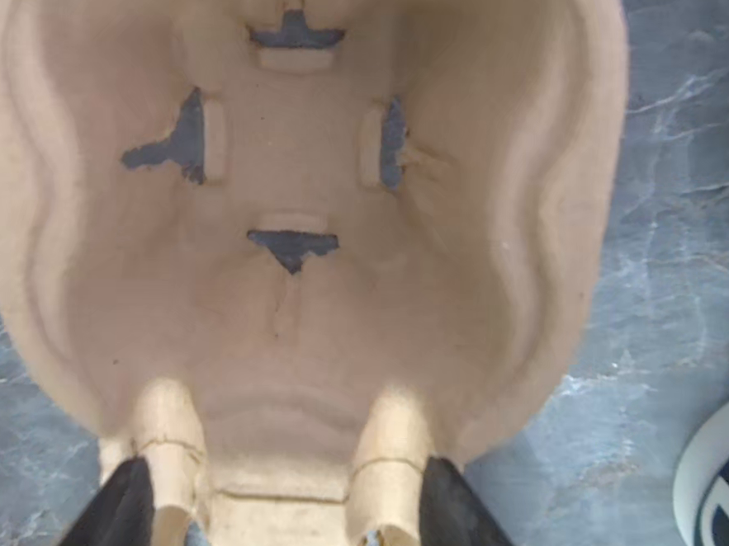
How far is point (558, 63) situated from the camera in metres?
0.09

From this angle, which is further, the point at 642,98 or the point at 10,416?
the point at 10,416

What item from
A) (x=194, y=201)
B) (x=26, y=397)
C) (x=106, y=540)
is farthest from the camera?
(x=26, y=397)

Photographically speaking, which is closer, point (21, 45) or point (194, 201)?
point (21, 45)

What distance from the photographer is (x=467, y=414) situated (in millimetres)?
106

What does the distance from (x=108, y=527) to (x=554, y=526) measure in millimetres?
131

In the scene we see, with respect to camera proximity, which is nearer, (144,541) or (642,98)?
(144,541)

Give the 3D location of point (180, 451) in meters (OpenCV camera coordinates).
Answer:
(-0.033, 0.029, 0.099)

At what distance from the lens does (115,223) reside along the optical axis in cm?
10.3

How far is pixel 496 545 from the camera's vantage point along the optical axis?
0.271 ft

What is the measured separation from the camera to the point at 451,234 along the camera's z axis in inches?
4.43

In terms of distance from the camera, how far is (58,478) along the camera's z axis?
0.16 meters

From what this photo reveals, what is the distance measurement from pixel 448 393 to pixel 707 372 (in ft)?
0.28

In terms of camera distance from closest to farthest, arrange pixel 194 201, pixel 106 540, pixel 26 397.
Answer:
pixel 106 540
pixel 194 201
pixel 26 397

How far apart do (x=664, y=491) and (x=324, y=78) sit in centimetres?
13.6

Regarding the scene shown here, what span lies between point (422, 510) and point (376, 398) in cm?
1.8

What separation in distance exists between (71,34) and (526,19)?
0.07m

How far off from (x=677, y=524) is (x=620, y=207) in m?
0.09

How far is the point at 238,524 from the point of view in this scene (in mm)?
108

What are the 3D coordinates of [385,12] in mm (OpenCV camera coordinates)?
(4, -50, 108)

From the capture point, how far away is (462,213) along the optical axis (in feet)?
0.35

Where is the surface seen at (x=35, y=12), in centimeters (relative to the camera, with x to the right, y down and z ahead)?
(-5.3, -3.9, 7.7)

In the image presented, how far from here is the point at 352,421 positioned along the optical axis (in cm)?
10.8
